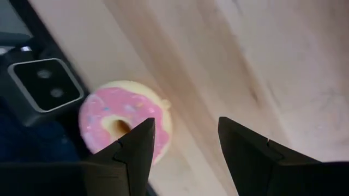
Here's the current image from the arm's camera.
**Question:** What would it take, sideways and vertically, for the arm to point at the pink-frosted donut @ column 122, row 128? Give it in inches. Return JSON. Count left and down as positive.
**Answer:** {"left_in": 1.9, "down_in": 0.4}

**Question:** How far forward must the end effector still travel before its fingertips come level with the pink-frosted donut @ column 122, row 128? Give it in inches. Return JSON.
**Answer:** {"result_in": 0.7}

